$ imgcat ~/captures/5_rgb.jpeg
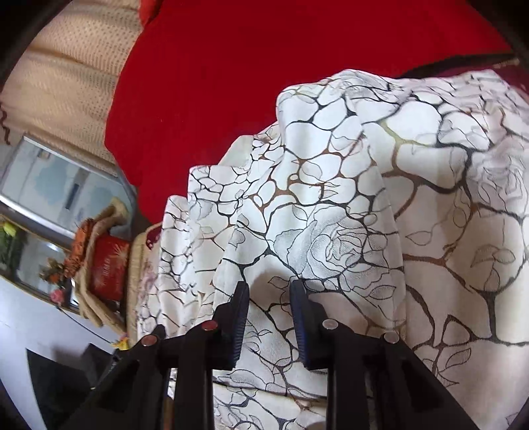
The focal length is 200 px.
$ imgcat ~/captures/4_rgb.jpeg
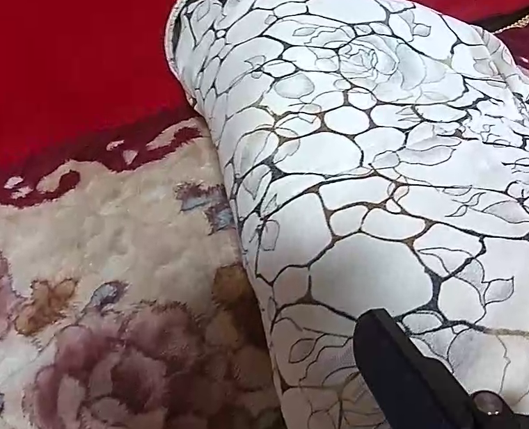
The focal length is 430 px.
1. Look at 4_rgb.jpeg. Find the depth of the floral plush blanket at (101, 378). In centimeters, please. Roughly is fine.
21
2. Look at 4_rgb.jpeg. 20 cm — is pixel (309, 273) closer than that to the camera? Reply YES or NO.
YES
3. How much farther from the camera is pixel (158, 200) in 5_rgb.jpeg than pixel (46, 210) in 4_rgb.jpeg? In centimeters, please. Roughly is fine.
38
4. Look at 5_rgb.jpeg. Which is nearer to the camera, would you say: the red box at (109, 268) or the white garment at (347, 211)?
white garment
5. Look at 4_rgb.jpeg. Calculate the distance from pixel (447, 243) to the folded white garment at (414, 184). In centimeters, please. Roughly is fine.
3
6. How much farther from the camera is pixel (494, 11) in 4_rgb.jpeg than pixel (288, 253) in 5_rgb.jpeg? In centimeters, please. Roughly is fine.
27
